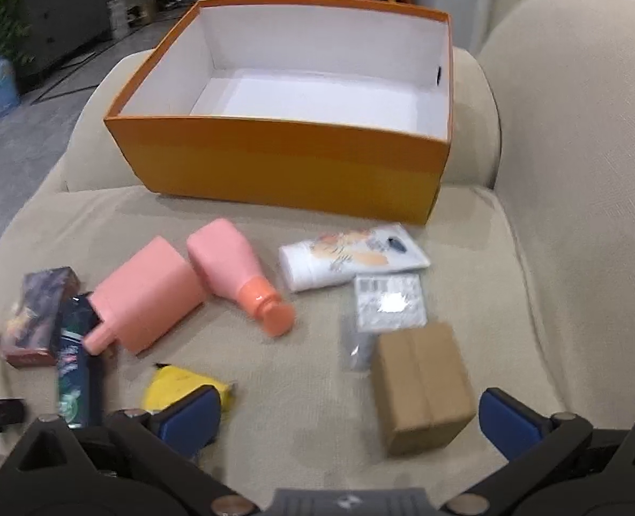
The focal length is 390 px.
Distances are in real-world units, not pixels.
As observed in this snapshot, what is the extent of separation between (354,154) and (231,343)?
167 mm

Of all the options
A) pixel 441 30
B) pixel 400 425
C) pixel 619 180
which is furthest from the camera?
pixel 441 30

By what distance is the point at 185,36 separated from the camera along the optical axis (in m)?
0.399

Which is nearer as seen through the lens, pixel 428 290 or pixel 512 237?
pixel 428 290

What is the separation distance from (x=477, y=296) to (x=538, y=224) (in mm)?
105

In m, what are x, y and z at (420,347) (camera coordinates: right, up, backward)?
(0.056, -0.048, -0.209)

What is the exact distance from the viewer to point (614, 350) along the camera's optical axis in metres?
0.217

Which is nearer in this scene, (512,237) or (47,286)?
(47,286)

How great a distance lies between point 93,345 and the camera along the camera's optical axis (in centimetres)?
23.3

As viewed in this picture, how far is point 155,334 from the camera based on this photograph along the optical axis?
0.873 ft

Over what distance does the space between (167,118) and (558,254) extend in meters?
0.345

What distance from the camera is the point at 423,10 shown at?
36.4 centimetres

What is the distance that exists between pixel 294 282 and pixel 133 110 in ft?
0.781

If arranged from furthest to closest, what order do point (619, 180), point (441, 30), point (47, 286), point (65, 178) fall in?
point (65, 178) → point (441, 30) → point (47, 286) → point (619, 180)

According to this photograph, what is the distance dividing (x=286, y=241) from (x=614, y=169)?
28.3cm

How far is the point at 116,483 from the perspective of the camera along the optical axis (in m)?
0.058

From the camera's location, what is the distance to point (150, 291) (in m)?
0.254

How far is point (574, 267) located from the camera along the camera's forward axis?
0.281 metres

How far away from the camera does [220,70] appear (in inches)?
19.43

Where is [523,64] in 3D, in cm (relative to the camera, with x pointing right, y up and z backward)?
(25.0, 25.2, -41.8)

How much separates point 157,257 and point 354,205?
0.178 meters

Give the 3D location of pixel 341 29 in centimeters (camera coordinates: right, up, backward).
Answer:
(2.1, 26.4, -41.0)

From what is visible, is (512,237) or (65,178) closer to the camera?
(512,237)
